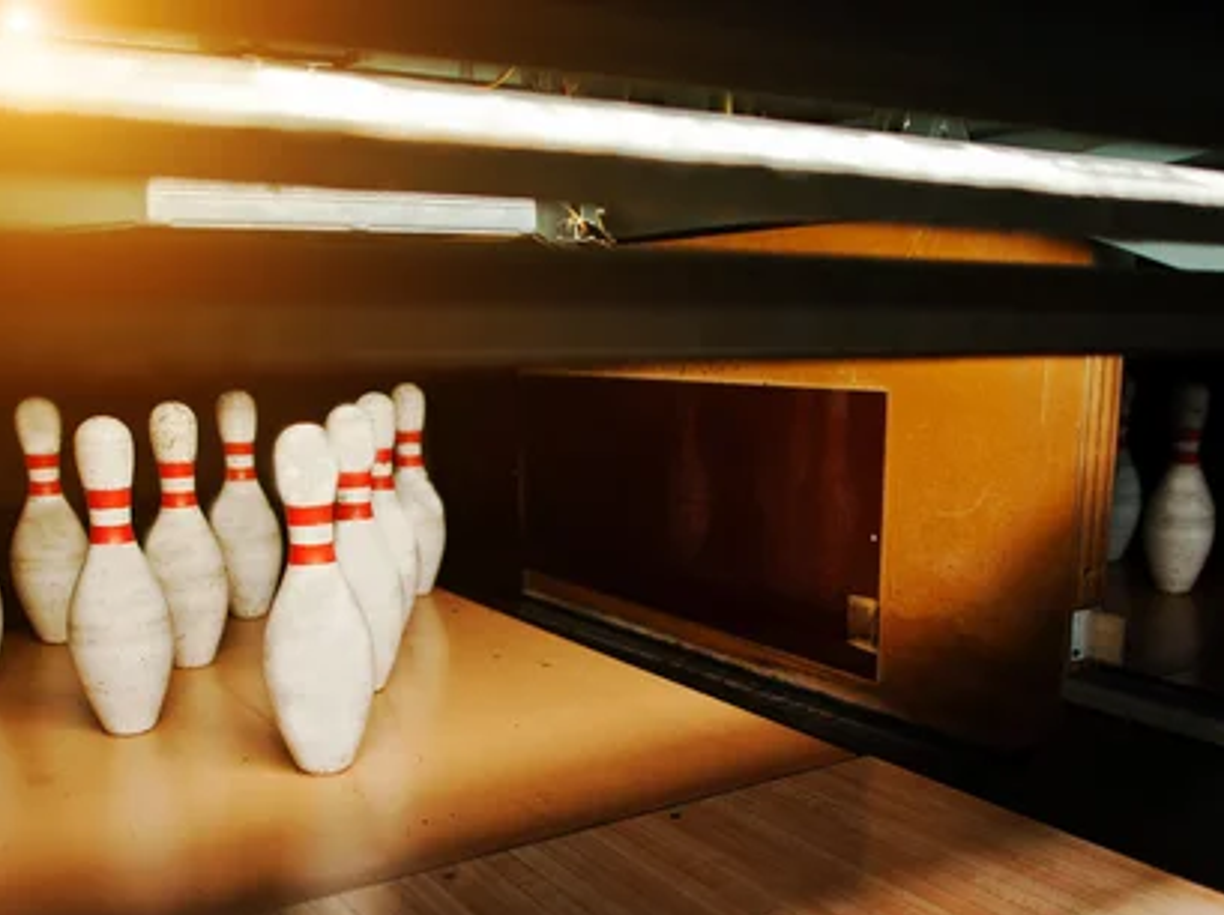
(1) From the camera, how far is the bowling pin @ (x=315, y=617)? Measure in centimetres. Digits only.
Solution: 175.5
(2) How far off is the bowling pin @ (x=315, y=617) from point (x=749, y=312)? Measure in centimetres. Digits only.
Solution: 87.8
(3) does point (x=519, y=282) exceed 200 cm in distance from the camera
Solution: no
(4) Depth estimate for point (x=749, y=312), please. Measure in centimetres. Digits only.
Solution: 97.7
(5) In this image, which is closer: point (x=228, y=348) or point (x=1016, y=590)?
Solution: point (x=228, y=348)
